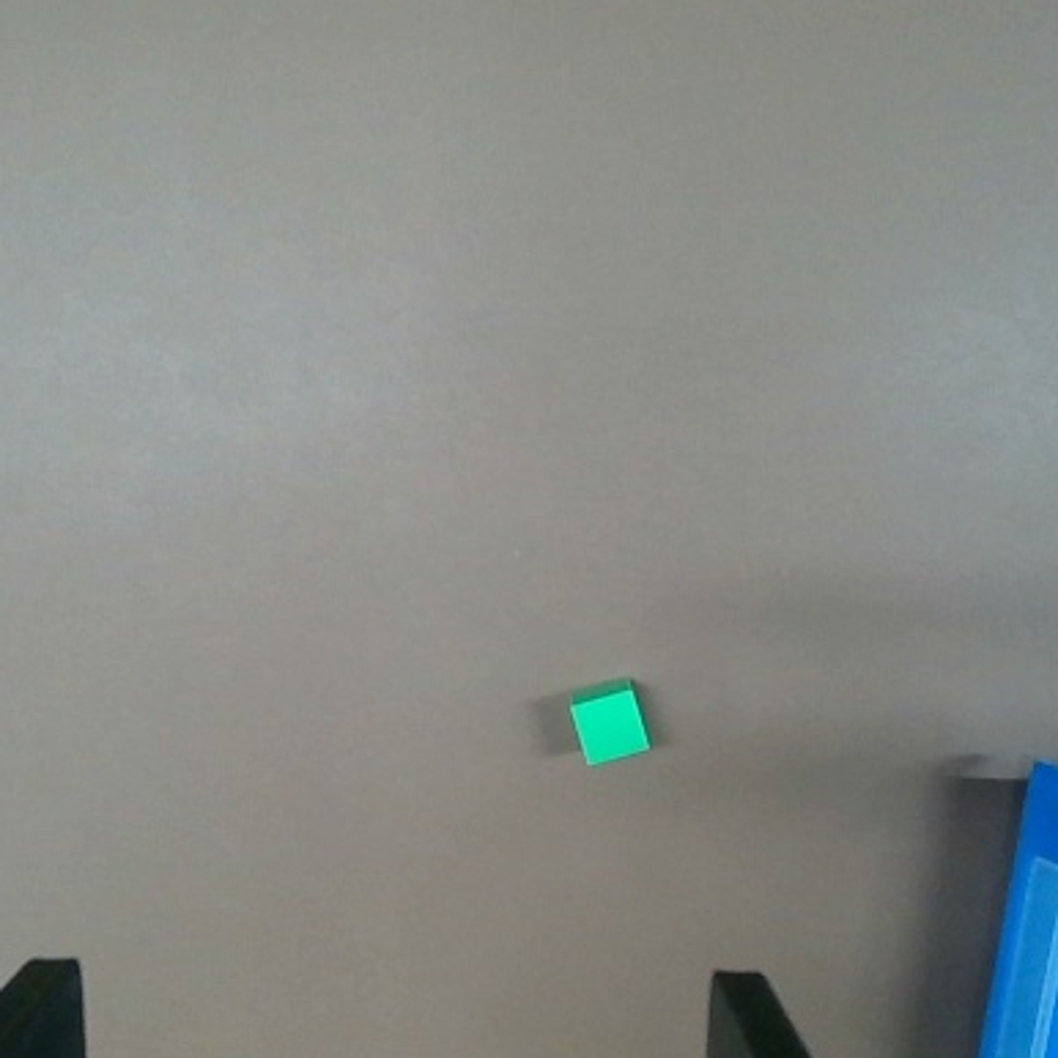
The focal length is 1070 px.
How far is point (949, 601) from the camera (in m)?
0.581
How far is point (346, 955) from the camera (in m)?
0.634
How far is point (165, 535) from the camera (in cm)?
60.0
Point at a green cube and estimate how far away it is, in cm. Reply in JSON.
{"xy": [604, 714], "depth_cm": 57.3}
